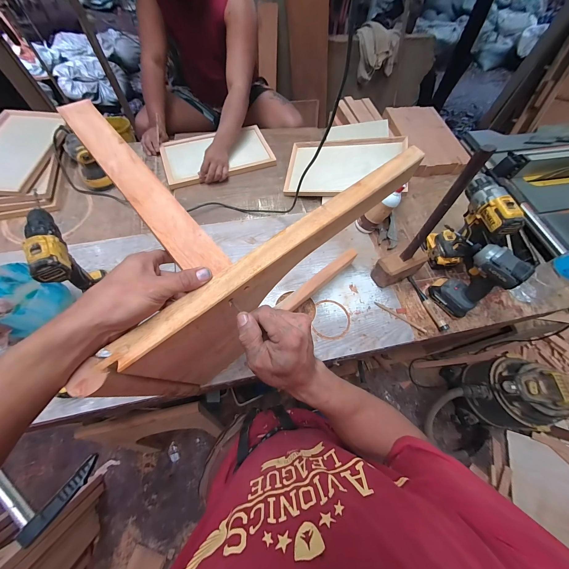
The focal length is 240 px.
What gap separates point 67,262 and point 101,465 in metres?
1.236

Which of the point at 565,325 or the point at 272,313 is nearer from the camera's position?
the point at 272,313

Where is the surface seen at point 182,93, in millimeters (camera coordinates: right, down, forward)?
(-475, -883, 1114)

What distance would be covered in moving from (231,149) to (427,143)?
802mm

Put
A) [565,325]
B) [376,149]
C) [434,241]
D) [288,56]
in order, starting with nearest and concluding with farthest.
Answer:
[434,241] < [376,149] < [565,325] < [288,56]

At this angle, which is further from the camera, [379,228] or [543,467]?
[543,467]

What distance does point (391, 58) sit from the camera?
1716mm

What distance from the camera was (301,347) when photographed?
26.5 centimetres

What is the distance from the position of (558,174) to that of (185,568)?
61.51 inches

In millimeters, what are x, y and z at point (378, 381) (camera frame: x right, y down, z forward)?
(530, 549, 1359)

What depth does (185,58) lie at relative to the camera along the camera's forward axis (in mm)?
1015

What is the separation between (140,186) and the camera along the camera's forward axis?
13.07 inches

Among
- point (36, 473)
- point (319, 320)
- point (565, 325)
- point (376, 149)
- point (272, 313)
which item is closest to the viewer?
point (272, 313)

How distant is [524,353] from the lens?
58.53 inches

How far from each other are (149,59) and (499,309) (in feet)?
4.842

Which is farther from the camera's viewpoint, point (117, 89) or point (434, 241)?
point (117, 89)

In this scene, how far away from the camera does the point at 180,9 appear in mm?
857

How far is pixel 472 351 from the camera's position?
141.2 cm

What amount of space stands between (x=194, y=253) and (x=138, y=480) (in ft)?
4.670

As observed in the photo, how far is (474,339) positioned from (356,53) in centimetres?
208.7

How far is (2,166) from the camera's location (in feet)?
2.726

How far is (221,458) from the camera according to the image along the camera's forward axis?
512mm

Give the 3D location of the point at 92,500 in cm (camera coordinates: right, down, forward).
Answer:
(-86.0, 96.6, 107.7)
